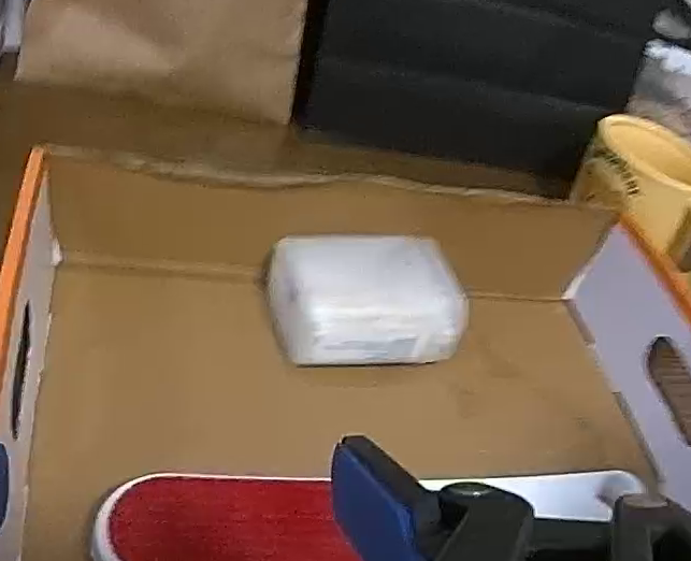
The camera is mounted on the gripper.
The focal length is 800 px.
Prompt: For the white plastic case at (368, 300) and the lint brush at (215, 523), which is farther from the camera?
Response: The white plastic case.

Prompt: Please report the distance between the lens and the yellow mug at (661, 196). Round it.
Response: 50 cm.

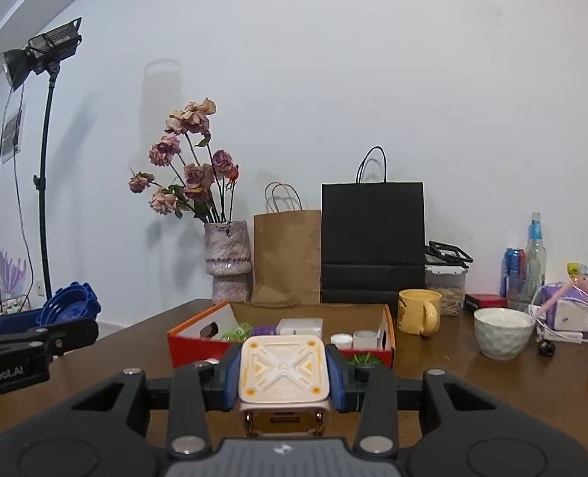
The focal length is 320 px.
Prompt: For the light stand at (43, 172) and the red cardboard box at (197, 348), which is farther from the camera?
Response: The light stand.

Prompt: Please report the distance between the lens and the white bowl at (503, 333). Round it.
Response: 42 cm.

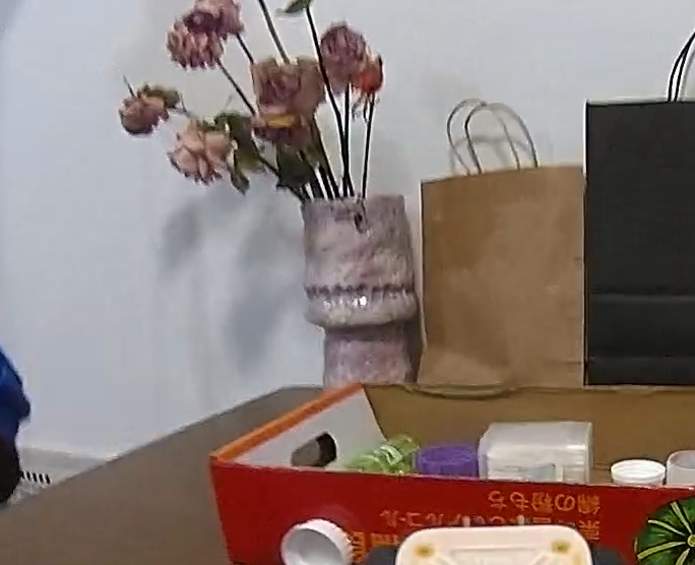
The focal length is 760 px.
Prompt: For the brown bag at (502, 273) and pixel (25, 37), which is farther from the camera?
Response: Pixel (25, 37).

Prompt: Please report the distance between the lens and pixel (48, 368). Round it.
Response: 134 cm.

